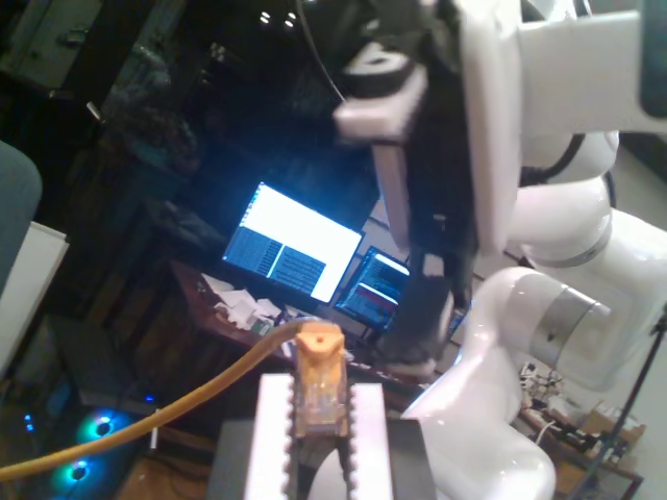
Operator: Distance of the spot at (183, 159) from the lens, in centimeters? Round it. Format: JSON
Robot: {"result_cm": 314}
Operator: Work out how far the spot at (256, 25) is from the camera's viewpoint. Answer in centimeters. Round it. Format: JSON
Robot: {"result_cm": 319}
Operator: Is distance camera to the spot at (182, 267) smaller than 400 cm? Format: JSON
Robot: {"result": true}
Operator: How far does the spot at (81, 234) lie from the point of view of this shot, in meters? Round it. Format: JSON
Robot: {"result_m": 2.96}
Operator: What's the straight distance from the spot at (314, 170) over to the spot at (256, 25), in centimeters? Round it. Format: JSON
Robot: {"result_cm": 78}
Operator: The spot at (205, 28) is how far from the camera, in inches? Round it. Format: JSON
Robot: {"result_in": 122}
